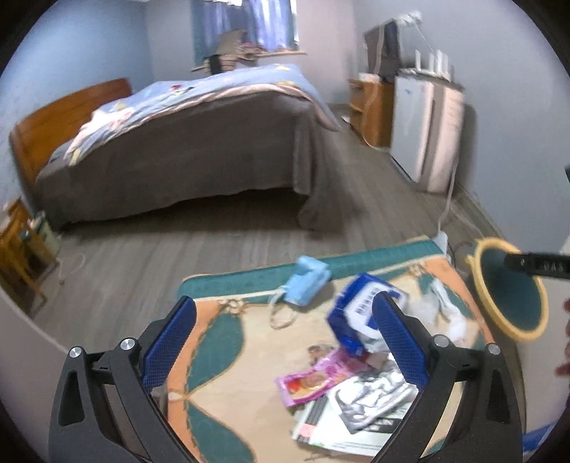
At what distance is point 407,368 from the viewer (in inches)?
2.53

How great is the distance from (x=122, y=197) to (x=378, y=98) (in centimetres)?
165.7

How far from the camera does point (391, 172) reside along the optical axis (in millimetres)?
1130

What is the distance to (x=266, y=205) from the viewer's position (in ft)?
3.11

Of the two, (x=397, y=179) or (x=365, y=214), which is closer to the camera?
(x=365, y=214)

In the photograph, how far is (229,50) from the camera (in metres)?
2.18

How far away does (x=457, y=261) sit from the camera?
24.48 inches

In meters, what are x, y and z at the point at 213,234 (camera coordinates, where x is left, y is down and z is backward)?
(0.279, -0.002, -0.829)

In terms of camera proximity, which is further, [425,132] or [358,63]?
[358,63]

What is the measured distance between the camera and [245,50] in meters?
2.16

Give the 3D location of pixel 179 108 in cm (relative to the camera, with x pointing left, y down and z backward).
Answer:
(37.4, -45.2, -61.8)

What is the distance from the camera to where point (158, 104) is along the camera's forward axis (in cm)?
66.2

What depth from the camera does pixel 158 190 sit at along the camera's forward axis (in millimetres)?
802

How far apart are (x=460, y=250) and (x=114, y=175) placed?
4.944 ft

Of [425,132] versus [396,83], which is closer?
[425,132]

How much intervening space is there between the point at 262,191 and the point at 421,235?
74.0 centimetres

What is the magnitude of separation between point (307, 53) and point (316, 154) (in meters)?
2.67

